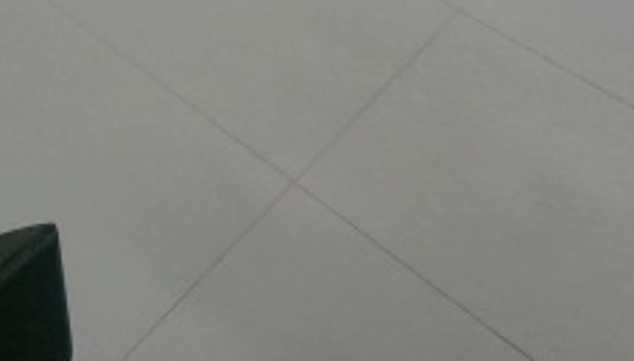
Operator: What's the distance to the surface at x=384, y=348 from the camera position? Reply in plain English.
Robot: The z-distance from the camera to the surface at x=384, y=348 is 6.9 in.
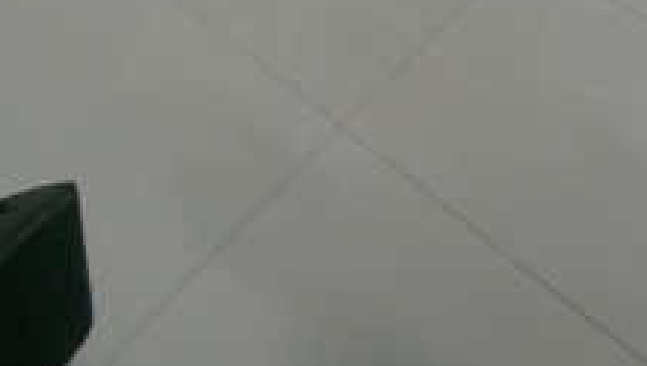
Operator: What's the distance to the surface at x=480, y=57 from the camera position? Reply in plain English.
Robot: The z-distance from the camera to the surface at x=480, y=57 is 8.1 in.
